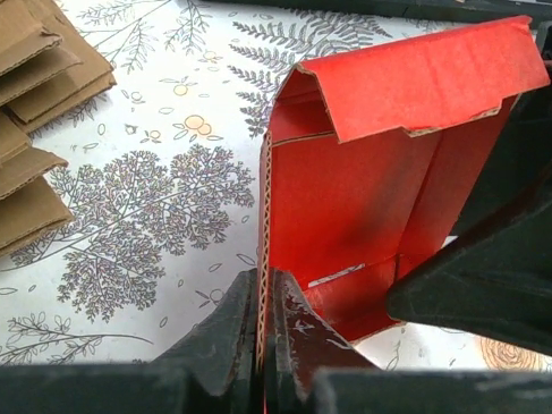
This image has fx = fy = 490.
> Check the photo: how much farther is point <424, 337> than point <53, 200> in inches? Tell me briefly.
Close to 1.7 inches.
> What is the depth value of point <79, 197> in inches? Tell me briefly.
10.1 inches or so.
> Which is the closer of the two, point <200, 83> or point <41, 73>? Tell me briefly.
That's point <41, 73>.
